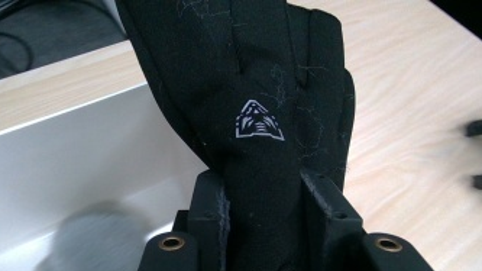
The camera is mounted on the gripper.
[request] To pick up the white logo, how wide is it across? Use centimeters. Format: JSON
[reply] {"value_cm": 1.2}
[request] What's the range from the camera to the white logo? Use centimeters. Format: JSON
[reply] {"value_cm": 9.5}
